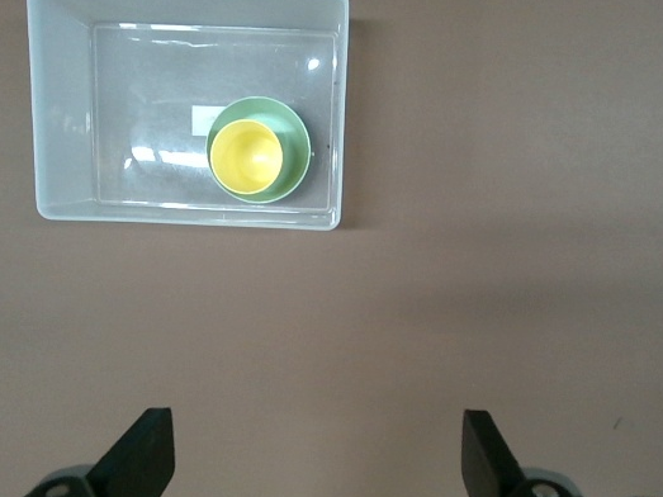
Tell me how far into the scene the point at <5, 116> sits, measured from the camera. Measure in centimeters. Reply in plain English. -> 61.0 centimeters.
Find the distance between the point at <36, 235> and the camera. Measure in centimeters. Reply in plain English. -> 62.8 centimeters or so.
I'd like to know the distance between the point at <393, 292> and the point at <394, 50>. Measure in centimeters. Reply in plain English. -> I get 29.5 centimeters.
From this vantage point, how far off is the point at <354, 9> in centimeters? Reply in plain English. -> It's roughly 58.1 centimeters from the lens.
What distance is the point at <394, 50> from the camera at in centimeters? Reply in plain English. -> The depth is 58.5 centimeters.
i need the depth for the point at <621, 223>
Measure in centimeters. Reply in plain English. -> Depth: 60.2 centimeters.
